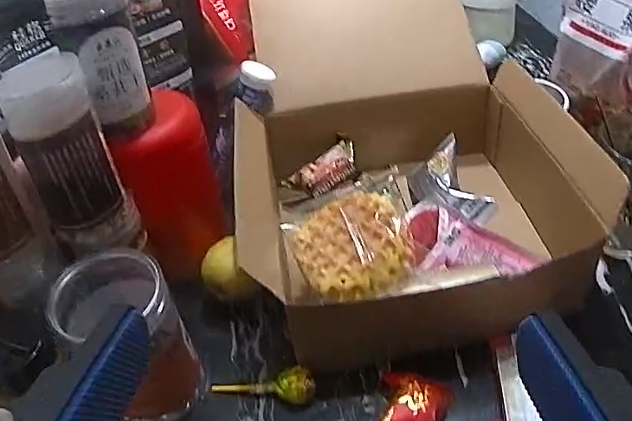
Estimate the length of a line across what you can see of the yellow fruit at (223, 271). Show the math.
Actual size ≈ 4.8 cm
Opposite edges: (211, 247), (238, 300)
Size in the image = √((238 - 211)² + (300 - 247)²) = 59 px
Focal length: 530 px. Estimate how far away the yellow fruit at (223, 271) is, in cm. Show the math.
Depth = focal length · actual size / size in the image = 530 · 4.8 / 59 = 43.1 cm
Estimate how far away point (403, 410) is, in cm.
31.0
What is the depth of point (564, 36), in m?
0.543
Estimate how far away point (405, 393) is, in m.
0.321
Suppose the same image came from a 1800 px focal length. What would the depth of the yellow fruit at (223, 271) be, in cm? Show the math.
Depth = focal length · actual size / size in the image = 1800 · 4.8 / 59 = 146.4 cm
